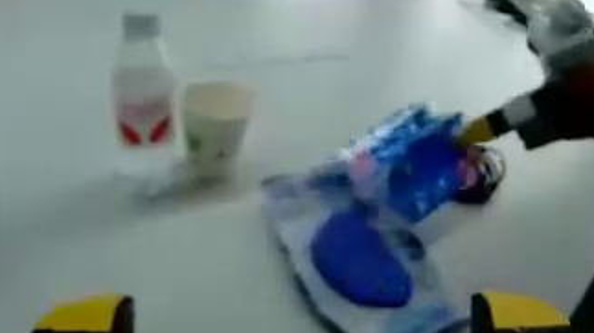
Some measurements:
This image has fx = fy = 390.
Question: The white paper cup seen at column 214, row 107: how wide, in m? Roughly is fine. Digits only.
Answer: 0.06

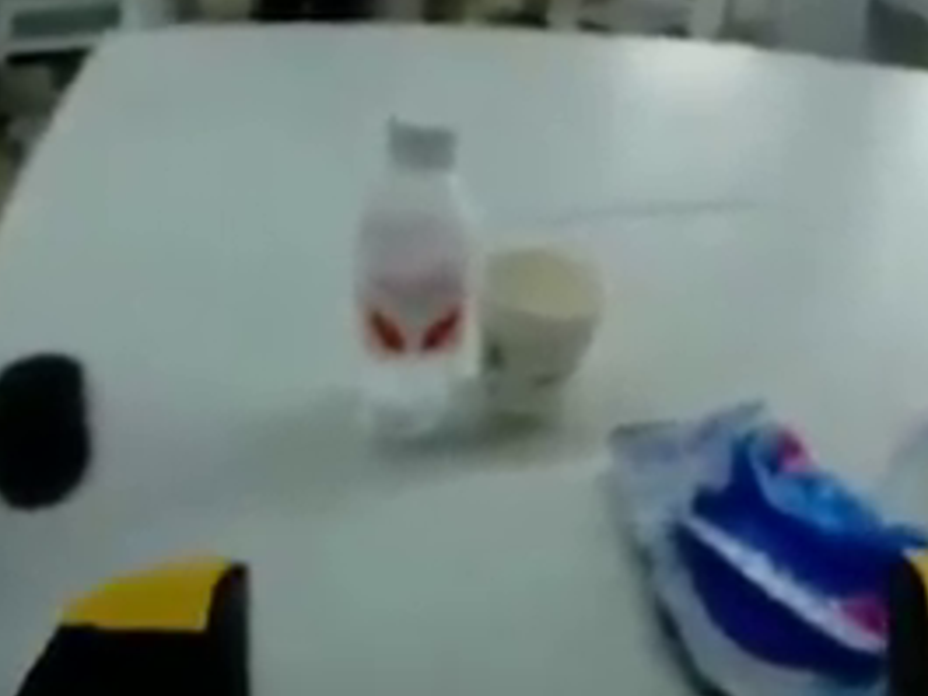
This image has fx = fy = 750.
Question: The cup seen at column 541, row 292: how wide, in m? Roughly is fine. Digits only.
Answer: 0.06

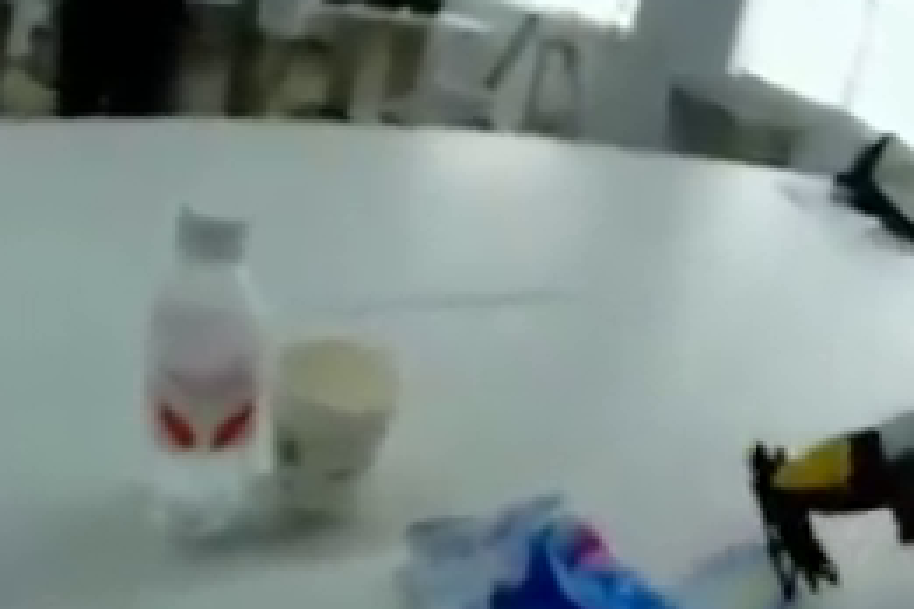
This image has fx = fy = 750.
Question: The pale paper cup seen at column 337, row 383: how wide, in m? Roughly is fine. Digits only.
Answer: 0.06

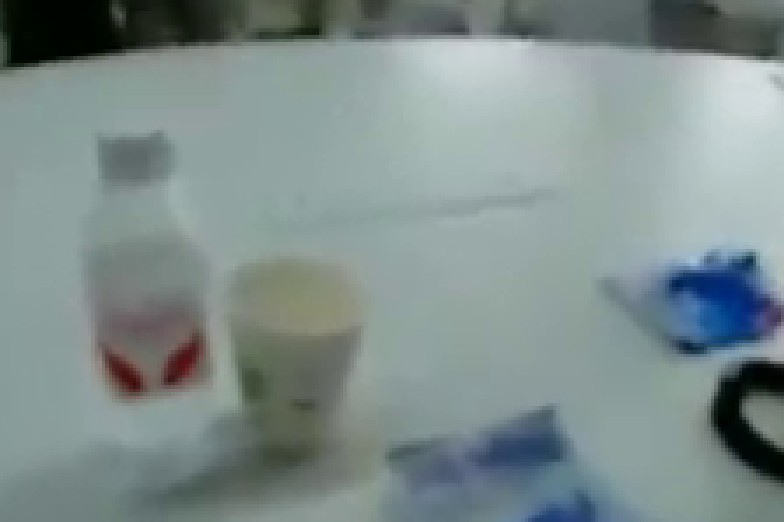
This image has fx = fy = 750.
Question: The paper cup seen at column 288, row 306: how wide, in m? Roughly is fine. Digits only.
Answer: 0.06

